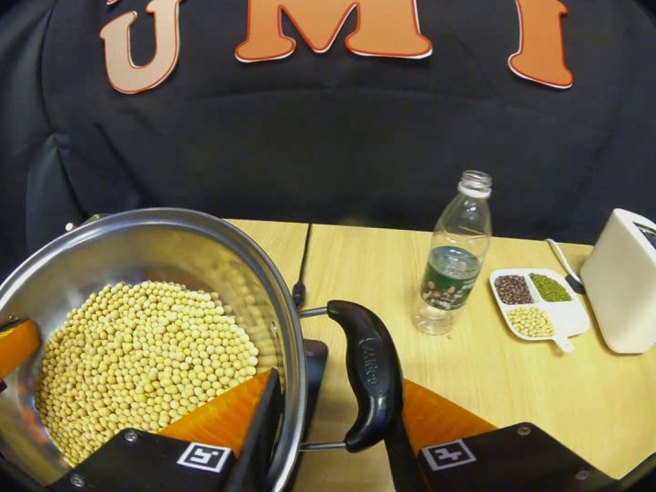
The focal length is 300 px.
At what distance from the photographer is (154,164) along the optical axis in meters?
0.68

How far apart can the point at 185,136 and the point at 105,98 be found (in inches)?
11.38

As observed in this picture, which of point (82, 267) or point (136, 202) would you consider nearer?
point (82, 267)

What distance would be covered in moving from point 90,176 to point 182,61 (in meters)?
0.49

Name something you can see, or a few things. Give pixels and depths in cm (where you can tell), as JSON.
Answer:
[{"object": "white toaster", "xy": [637, 281]}, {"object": "clear bottle", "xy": [453, 258]}, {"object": "black cable", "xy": [302, 263]}, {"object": "pot", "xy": [147, 220], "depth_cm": 19.2}]

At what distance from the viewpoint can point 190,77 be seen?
0.52 meters

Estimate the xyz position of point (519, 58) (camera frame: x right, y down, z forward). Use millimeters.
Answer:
(365, -404, 351)

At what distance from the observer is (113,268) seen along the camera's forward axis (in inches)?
8.09

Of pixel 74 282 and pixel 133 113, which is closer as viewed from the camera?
pixel 74 282

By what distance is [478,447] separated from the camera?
0.185 ft

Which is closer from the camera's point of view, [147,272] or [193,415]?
[193,415]

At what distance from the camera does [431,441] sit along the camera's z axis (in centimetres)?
7.1

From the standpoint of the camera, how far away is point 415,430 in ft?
0.26

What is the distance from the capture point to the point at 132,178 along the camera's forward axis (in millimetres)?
697

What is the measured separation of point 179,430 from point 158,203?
862mm

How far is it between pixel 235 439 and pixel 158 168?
81.9 cm

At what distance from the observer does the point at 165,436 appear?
2.41 inches

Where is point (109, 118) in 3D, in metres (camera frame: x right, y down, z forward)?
(-0.585, -0.391, 0.550)
